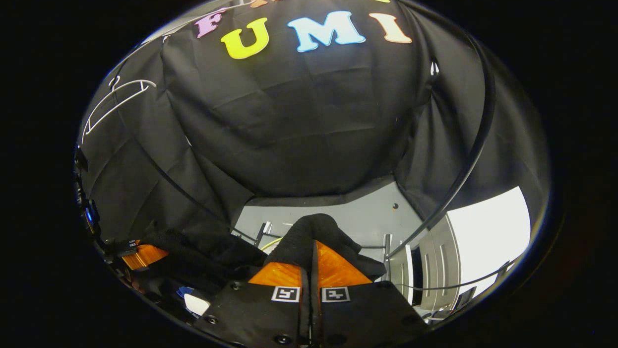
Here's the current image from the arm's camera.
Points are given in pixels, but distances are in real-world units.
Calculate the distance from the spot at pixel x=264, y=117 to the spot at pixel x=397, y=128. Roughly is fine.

~72 centimeters

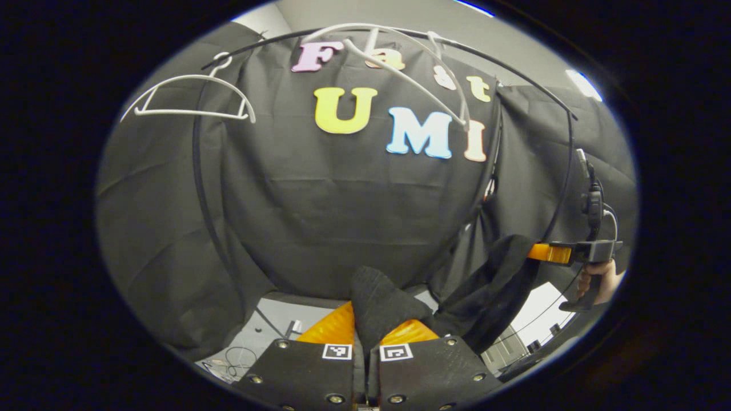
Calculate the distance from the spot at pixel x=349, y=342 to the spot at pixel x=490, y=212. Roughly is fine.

~132 centimeters

